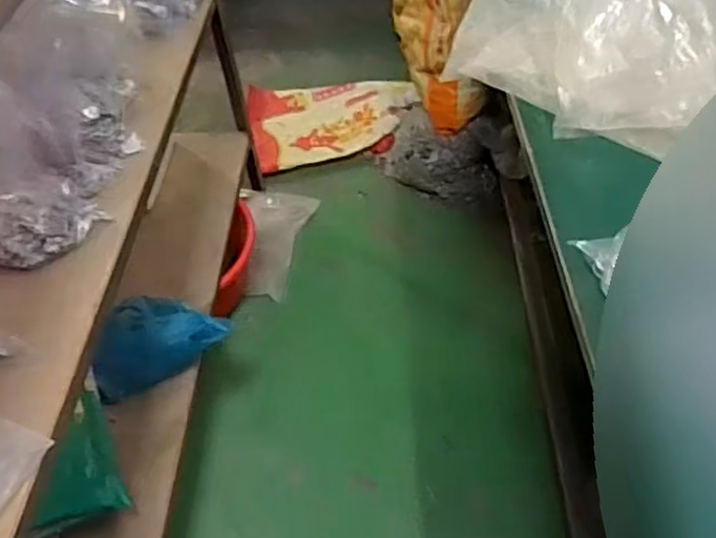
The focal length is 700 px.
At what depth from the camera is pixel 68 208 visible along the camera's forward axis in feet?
3.18

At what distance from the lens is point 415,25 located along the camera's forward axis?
172.0 centimetres

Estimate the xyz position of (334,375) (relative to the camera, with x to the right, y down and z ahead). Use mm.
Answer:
(-52, 235, 1541)

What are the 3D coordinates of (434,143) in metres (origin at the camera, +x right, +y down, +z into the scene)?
(0.196, -0.323, 1.802)

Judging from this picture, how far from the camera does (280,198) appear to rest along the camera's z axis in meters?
1.87

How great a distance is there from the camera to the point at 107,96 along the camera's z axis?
1.10 m

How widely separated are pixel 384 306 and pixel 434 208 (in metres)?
0.27

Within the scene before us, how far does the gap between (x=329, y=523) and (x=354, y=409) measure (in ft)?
0.83

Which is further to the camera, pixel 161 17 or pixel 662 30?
pixel 161 17

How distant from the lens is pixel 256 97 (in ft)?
7.38

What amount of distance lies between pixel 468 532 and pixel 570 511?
19.3 cm

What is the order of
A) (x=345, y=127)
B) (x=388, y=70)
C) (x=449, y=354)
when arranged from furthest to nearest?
(x=388, y=70), (x=345, y=127), (x=449, y=354)

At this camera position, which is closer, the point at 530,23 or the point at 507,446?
the point at 530,23

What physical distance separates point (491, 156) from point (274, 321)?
68.5 cm

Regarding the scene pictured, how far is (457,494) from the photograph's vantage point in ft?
4.25

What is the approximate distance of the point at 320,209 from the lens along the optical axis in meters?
1.85

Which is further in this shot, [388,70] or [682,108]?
[388,70]

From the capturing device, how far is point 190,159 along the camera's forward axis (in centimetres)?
163.7

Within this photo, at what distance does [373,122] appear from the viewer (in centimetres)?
200.6

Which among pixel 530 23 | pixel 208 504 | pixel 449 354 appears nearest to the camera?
pixel 530 23

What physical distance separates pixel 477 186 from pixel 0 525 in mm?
1427

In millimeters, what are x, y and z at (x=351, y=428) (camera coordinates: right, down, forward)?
(-14, 333, 1466)

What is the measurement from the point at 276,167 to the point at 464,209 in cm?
59.6
